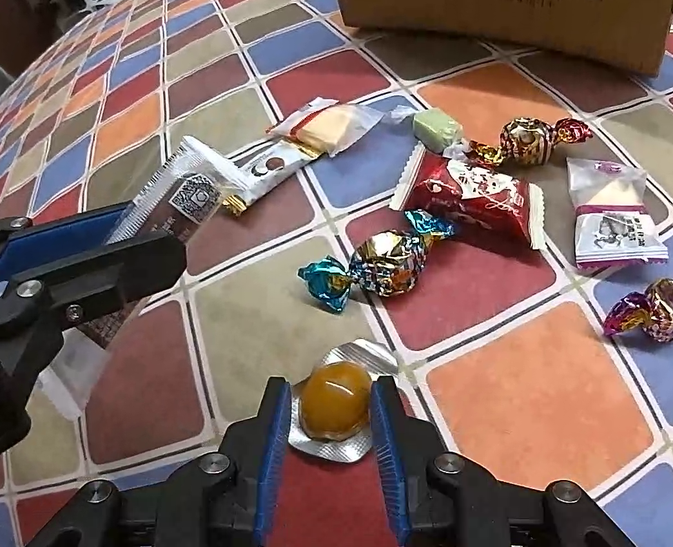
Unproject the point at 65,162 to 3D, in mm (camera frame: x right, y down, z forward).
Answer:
(-245, -103, 290)

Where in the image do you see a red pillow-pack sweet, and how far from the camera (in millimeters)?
(473, 201), 144 millimeters

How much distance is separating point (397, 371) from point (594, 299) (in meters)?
0.082

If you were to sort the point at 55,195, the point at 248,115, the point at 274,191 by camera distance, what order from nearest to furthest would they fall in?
the point at 274,191 < the point at 248,115 < the point at 55,195

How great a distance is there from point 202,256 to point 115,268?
0.093m

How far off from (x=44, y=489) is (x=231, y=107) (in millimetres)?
261

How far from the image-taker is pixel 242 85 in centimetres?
26.1

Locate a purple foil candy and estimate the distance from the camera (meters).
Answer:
(660, 311), 0.106 meters

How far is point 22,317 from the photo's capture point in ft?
0.221

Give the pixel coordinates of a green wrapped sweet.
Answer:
(438, 127)

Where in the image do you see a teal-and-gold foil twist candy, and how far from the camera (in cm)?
(376, 266), 14.3 cm

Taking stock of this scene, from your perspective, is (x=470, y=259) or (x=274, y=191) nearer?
(x=470, y=259)

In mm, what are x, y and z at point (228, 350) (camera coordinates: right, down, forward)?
(-44, 31, 156)

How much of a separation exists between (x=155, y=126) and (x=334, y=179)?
170mm

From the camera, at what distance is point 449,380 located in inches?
5.13

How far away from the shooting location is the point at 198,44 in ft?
1.098

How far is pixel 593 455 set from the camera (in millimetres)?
104

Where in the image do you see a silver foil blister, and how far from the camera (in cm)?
(332, 404), 11.9 cm

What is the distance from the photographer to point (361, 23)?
0.253m

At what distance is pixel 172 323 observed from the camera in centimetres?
17.0

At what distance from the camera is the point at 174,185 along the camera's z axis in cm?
11.0

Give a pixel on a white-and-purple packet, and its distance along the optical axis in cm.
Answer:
[615, 224], 13.2 cm

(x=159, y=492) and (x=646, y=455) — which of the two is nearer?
(x=159, y=492)
